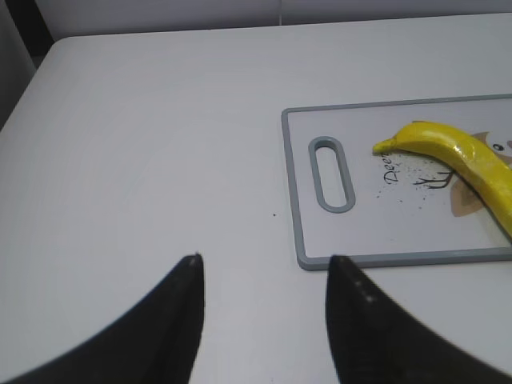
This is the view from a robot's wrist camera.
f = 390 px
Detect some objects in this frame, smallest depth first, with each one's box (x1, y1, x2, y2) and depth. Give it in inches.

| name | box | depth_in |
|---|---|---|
| yellow banana | [373, 122, 512, 237] | 15.1 |
| gray cutting board | [282, 95, 512, 270] | 15.8 |

